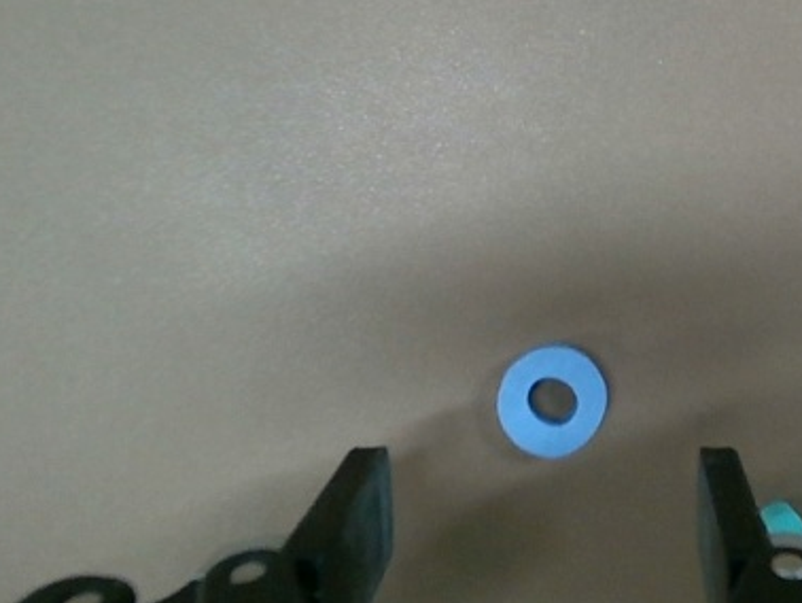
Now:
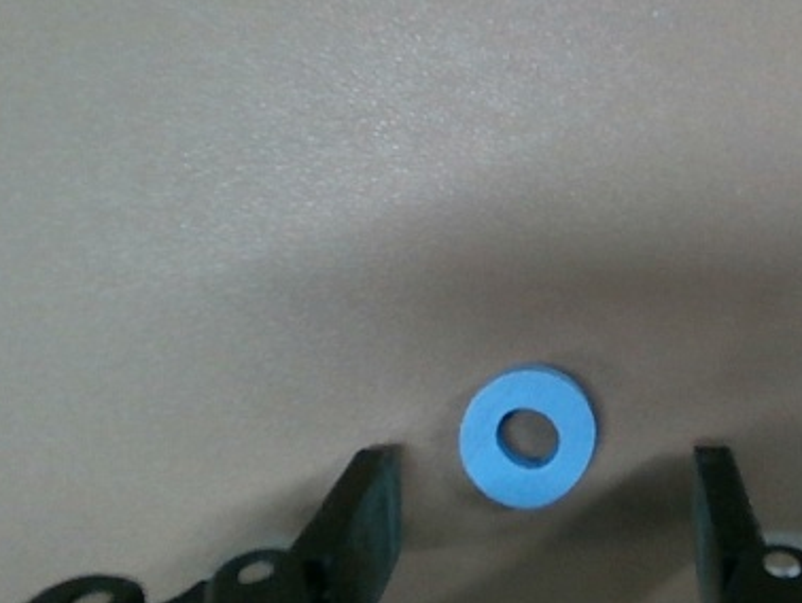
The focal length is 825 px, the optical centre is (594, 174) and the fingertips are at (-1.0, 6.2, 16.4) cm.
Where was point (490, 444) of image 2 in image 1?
[523, 406]
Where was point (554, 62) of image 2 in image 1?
[578, 99]
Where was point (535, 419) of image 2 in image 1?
[558, 386]
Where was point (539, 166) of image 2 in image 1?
[564, 183]
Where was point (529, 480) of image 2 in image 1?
[553, 435]
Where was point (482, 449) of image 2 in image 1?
[516, 410]
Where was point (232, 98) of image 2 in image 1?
[315, 122]
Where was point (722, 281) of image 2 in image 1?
[710, 278]
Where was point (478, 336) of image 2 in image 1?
[509, 320]
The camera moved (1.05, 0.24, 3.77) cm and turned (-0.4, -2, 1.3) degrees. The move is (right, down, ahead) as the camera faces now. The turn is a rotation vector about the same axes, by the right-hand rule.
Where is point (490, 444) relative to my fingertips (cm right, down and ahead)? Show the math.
Same point in image 1: (523, 406)
Lens distortion: small
Without the rotation = (523, 406) rotated by (0.4, 2, -1.3) degrees = (557, 400)
Shift in x = 557 − 490 = 67 px
Pixels from centre = 557 − 594 = -37 px
Depth = (focal length × move right − pixels from centre × move ahead) / shift = (825 × 1.05 − (-37) × 3.77) / 67 = (866.25 − (-139.49)) / 67 = 1005.74 / 67 = 15.0 cm
Right of the camera = (x − centre x) × depth / focal length = (490 − 594) × 15.0 / 825 = -1.9 cm
Down from the camera = (y − centre y) × depth / focal length = (444 − 174) × 15.0 / 825 = 4.9 cm
Offset = (right, down, depth) − fingertips = (-1.9, 4.9, 15.0) − (-1.0, 6.2, 16.4) = (-0.9, -1.3, -1.4) cm
If I closed now, would that point be between the fingertips? maybe
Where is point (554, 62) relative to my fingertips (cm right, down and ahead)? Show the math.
Same point in image 1: (578, 99)
Lens distortion: small
Without the rotation = (578, 99) rotated by (0.4, 2, -1.3) degrees = (605, 93)
Shift in x = 605 − 554 = 51 px
Pixels from centre = 605 − 594 = 11 px
Depth = (focal length × move right − pixels from centre × move ahead) / shift = (825 × 1.05 − 11 × 3.77) / 51 = (866.25 − 41.47) / 51 = 824.78 / 51 = 16.2 cm
Right of the camera = (x − centre x) × depth / focal length = (554 − 594) × 16.2 / 825 = -0.8 cm
Down from the camera = (y − centre y) × depth / focal length = (62 − 174) × 16.2 / 825 = -2.2 cm
Offset = (right, down, depth) − fingertips = (-0.8, -2.2, 16.2) − (-1.0, 6.2, 16.4) = (0.2, -8.4, -0.2) cm
If I closed now, would that point be between the fingertips? no
